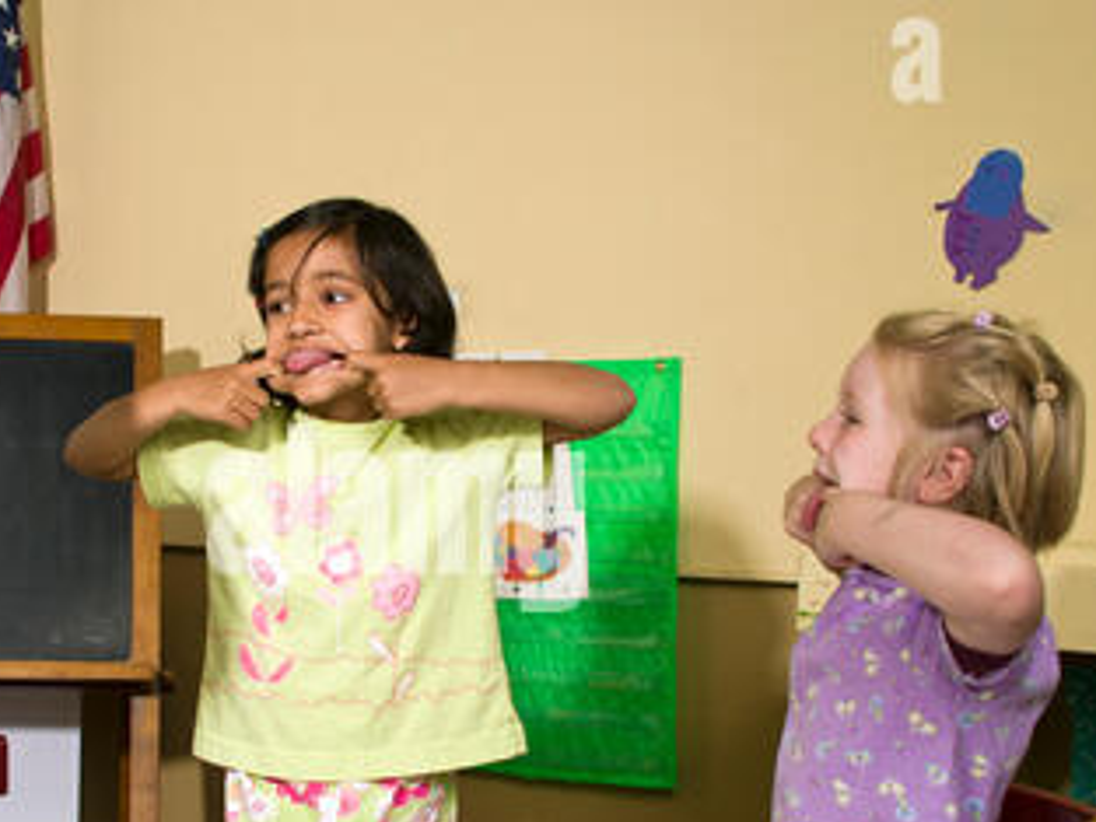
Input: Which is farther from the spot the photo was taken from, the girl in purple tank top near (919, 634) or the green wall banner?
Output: the green wall banner
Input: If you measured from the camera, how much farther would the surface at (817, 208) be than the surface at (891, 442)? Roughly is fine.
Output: 0.9 m
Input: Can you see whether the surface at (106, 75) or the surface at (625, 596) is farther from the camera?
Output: the surface at (106, 75)
